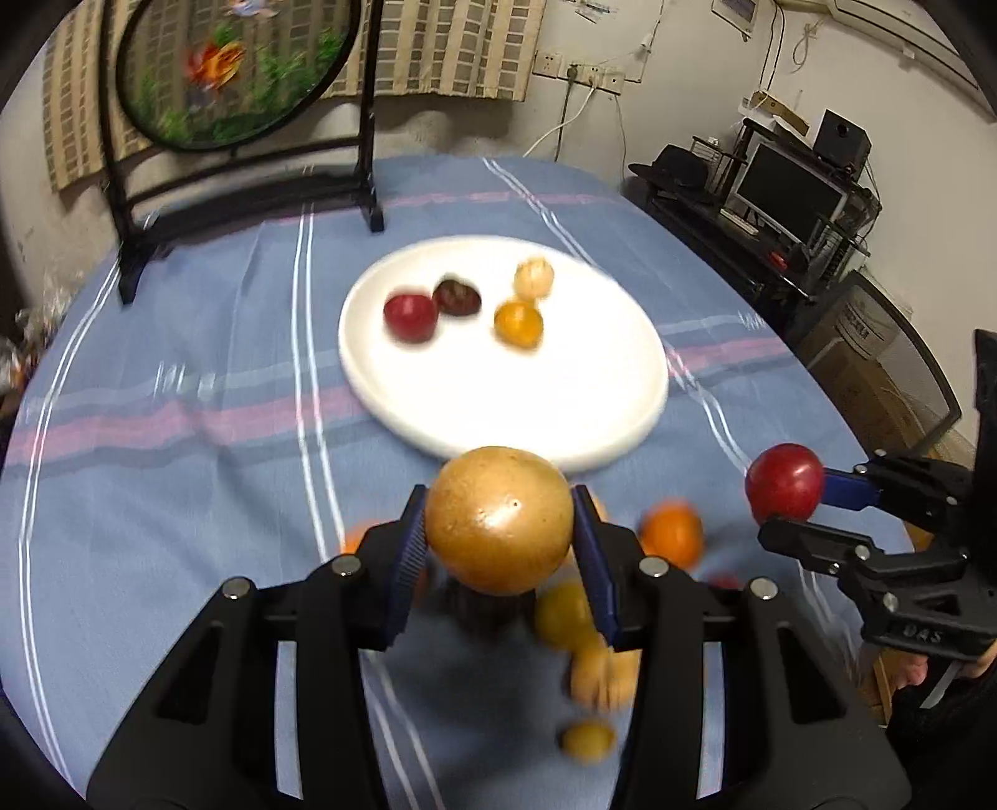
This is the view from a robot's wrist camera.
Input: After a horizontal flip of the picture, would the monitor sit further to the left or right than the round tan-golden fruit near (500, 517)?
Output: Left
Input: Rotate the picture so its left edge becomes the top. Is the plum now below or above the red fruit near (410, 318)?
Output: Below
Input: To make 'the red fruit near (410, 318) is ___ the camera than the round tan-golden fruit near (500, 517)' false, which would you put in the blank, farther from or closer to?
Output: Closer to
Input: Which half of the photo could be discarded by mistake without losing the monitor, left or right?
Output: Left
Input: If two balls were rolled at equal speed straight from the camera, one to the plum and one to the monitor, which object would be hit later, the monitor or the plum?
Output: The monitor
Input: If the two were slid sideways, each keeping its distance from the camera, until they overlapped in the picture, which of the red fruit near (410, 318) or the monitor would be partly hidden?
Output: The monitor
